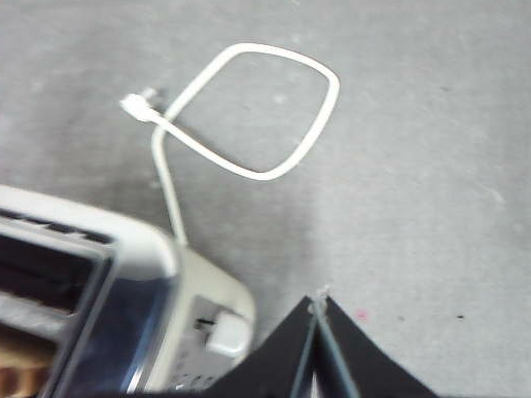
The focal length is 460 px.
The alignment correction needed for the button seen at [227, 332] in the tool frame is 6 centimeters left and 11 centimeters down.
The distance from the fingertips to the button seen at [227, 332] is 19 centimeters.
